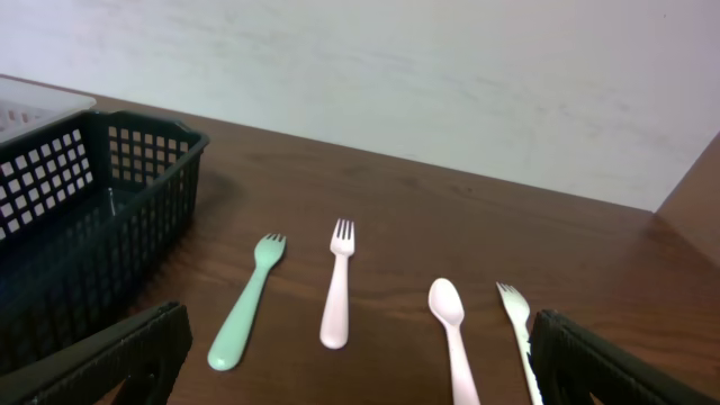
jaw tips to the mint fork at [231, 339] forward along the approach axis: 12.5 cm
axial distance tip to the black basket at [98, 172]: 27.2 cm
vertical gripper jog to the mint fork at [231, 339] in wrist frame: down: 12.9 cm
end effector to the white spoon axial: 19.9 cm
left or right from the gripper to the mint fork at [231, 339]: left
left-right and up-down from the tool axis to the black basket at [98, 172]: left: 26.4 cm, down: 5.5 cm
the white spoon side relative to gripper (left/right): right
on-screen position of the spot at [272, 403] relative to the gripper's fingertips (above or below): below
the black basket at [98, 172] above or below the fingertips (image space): above
